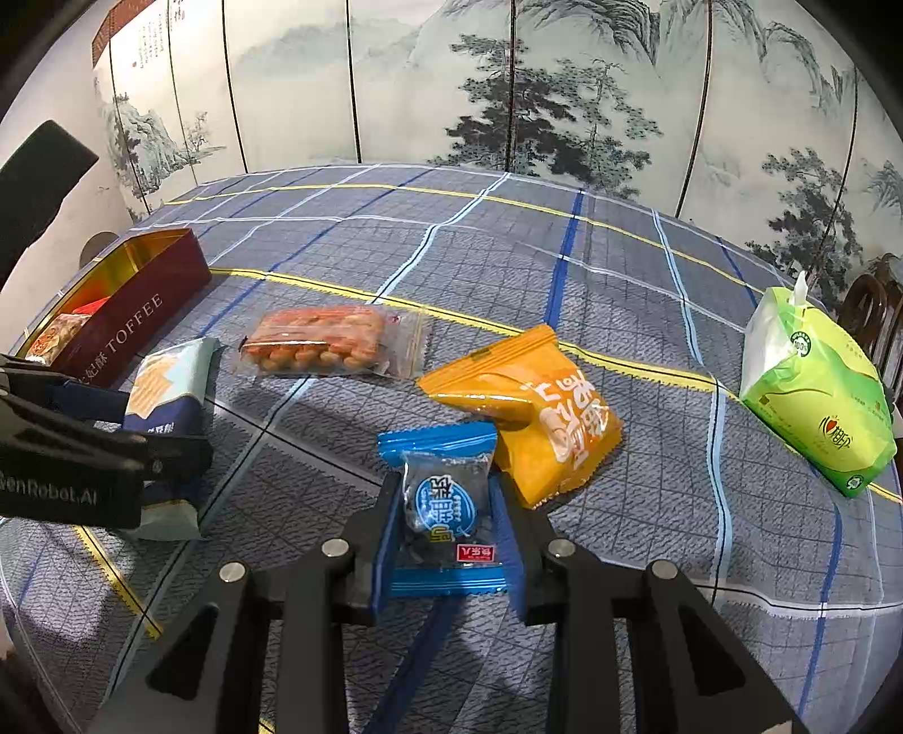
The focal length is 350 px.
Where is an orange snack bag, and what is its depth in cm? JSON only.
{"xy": [556, 427], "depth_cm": 11.0}
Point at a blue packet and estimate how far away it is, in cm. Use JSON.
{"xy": [446, 554], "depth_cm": 10.3}
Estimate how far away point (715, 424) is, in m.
0.138
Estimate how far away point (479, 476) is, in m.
0.112
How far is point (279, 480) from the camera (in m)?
0.131
